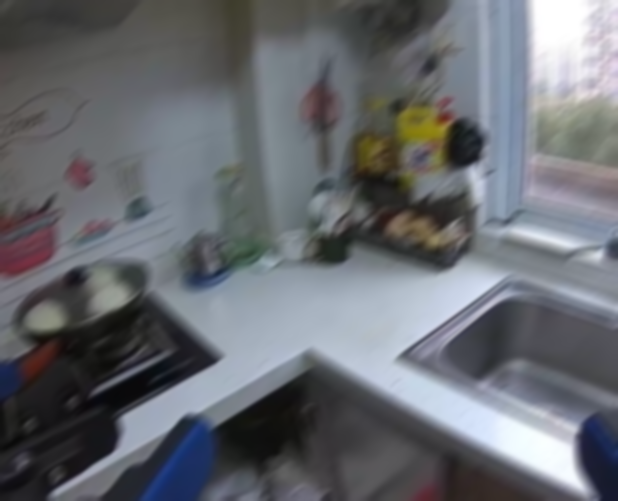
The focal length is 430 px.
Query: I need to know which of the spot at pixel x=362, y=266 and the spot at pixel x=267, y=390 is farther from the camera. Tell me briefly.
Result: Farther: the spot at pixel x=362, y=266
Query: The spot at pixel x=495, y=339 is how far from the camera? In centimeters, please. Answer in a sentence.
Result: The depth is 85.9 cm.
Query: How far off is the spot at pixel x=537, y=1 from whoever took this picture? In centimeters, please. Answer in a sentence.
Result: Its depth is about 78.0 cm.
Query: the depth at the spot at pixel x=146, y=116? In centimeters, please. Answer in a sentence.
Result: That's 98.0 cm.
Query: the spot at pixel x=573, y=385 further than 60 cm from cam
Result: yep
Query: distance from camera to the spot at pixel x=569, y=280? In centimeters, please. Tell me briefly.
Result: Close to 85.3 cm.
